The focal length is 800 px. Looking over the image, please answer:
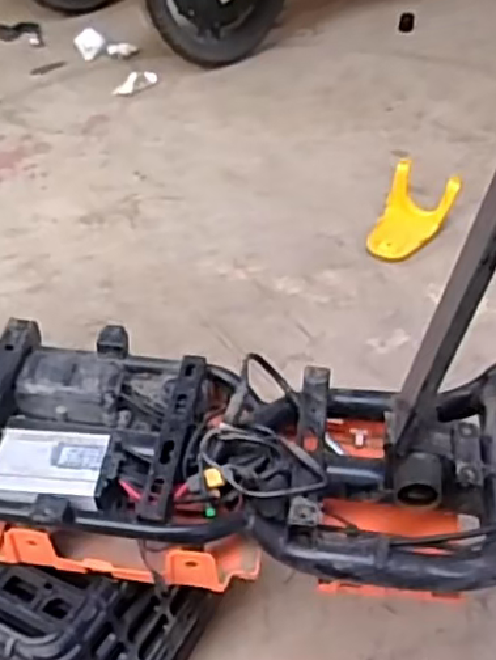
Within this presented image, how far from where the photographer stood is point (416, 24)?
2.112 metres

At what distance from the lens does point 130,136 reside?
1678mm

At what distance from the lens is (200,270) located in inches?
54.27

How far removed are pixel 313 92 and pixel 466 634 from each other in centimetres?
131.1

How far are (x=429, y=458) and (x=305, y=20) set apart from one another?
1.689 meters

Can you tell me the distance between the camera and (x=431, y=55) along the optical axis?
6.524 ft

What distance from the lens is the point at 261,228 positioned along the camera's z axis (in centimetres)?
146.2

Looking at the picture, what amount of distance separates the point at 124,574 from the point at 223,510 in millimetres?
103

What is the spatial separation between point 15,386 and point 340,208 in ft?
2.878

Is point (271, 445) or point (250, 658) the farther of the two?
point (250, 658)

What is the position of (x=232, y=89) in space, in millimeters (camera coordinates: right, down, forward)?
(-37, -514, 1855)

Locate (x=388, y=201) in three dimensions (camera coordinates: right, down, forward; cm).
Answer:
(24.6, -22.1, 148.4)

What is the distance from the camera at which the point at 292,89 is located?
1.874 m

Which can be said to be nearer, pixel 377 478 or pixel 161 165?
pixel 377 478

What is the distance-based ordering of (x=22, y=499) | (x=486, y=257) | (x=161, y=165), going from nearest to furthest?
(x=486, y=257), (x=22, y=499), (x=161, y=165)

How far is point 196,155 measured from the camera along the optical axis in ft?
5.372

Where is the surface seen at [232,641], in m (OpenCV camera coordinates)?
(-0.018, 0.354, 0.875)

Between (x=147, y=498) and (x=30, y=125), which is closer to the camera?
(x=147, y=498)

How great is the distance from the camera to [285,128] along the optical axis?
1742mm

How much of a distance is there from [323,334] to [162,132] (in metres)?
0.651

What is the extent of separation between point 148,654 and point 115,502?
171mm

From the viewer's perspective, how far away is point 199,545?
65.6 centimetres

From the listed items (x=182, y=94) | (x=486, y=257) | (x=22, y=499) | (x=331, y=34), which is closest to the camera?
(x=486, y=257)
